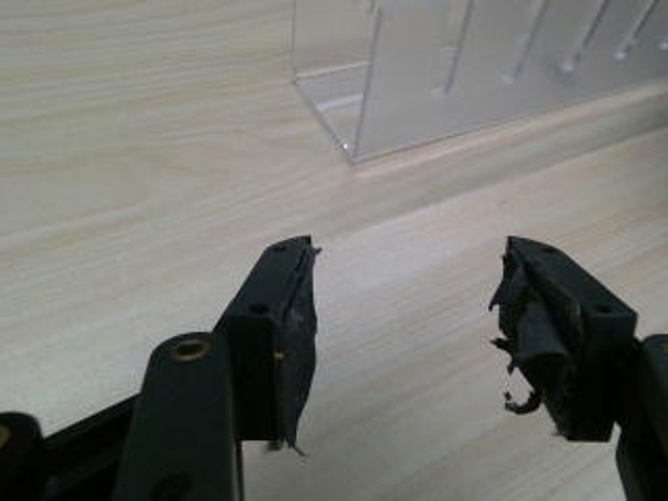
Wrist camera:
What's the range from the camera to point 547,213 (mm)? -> It's about 192 mm away.
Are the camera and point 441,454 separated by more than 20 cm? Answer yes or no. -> no
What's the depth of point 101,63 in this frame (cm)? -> That's 22.0 cm.
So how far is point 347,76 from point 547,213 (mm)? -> Somewhere around 121 mm.
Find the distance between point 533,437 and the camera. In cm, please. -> Roughly 13.5 cm from the viewpoint.
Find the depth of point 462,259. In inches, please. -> Somewhere near 6.8 in.
